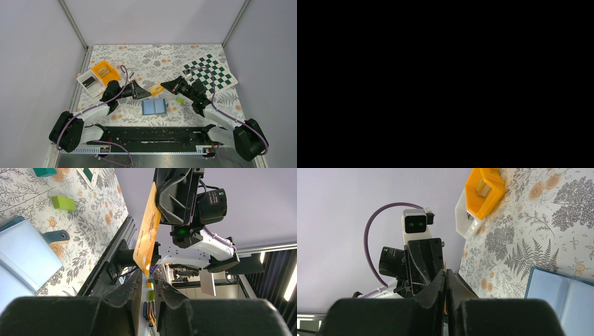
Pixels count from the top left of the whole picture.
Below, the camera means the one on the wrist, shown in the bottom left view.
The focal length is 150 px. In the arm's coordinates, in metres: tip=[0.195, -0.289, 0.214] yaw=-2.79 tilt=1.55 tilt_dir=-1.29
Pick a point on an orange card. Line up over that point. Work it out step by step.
Orange card: pixel (147, 238)
Spot straight below the gripper: (6, 292)
Gap right in the image ≈ -0.022 m, ignoring height (the point only appears right of the landing spot because of the viewpoint)
Gap up in the image ≈ 0.024 m
Image right, in the arm's axes = (cos(yaw), sin(yaw)) = (cos(-2.79), sin(-2.79)) = (-0.939, -0.344)
Image up, in the arm's axes = (-sin(yaw), cos(yaw)) = (0.344, -0.939)
Move = gap right × image right + gap up × image up = -0.022 × (-0.939, -0.344) + 0.024 × (0.344, -0.939) = (0.029, -0.015) m
Goal = tip + move = (0.195, -0.289) + (0.029, -0.015) = (0.224, -0.304) m
Distance to move = √(0.029² + (-0.015)²) = 0.033 m
Lined up before the move (within 0.02 m)? 0.033 ≥ 0.02, so no
